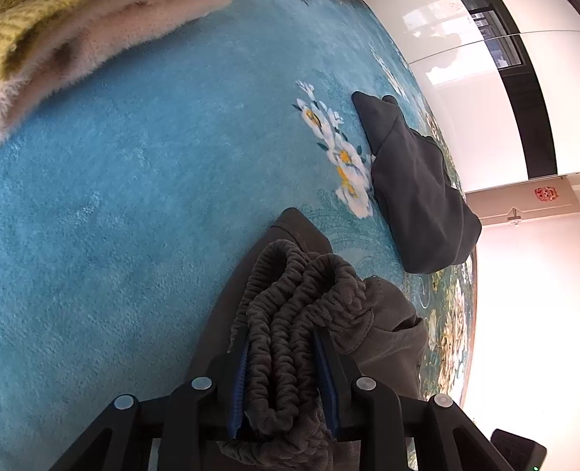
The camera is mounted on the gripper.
The surface at (467,113) farther than the surface at (171,93) by? Use centimeters. 112.5
Would you say the surface at (122,328) or the surface at (285,408) is farther from the camera? surface at (122,328)
Seen from the camera, which is farther off, the surface at (449,97) or the surface at (397,240)? surface at (449,97)
From the camera, how far is the surface at (161,270)? Use centimeters. 13.8
